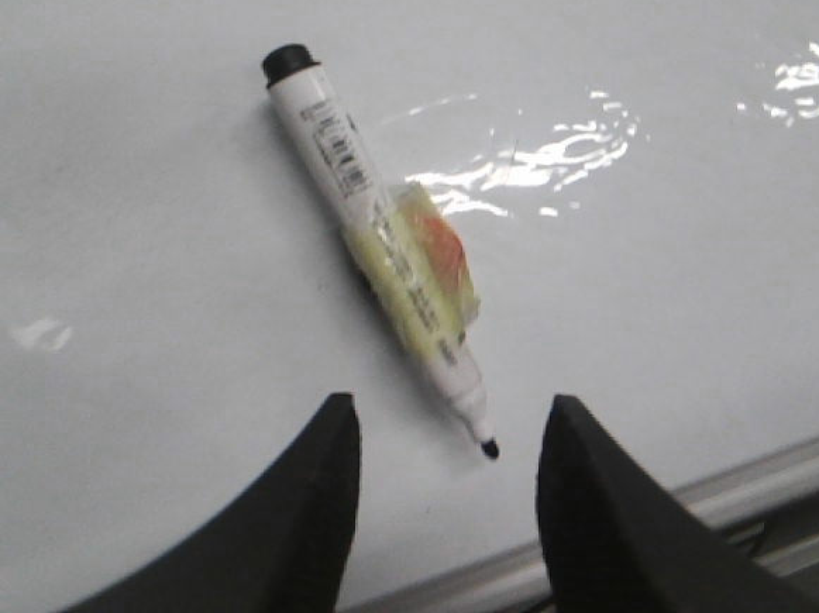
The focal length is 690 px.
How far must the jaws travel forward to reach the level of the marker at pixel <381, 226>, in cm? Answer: Around 7.2 centimeters to go.
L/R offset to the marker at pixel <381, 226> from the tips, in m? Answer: 0.017 meters to the left.
